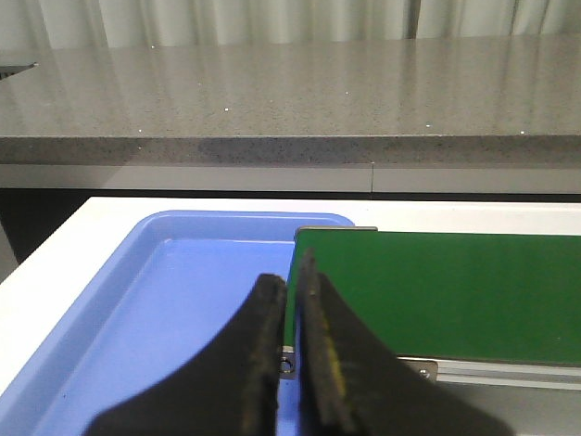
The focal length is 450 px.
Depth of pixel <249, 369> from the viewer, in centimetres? Approximately 7.1 centimetres.
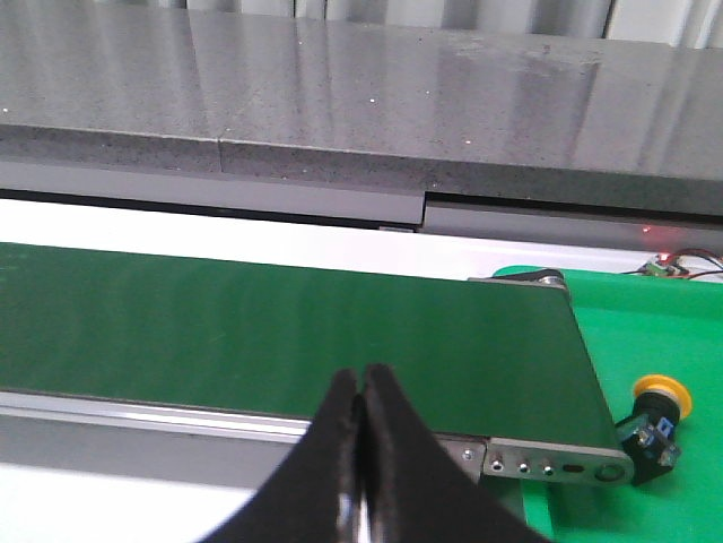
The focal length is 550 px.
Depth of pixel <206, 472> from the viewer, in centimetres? Approximately 36.9 centimetres.
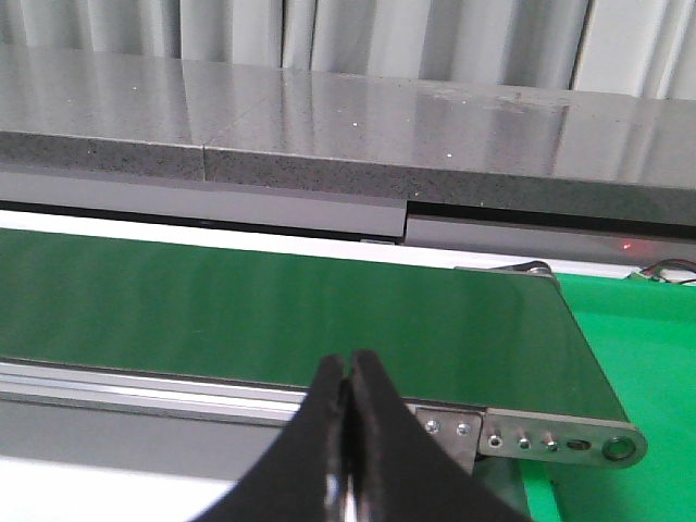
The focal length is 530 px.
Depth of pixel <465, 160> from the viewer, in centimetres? Approximately 58.2 centimetres.
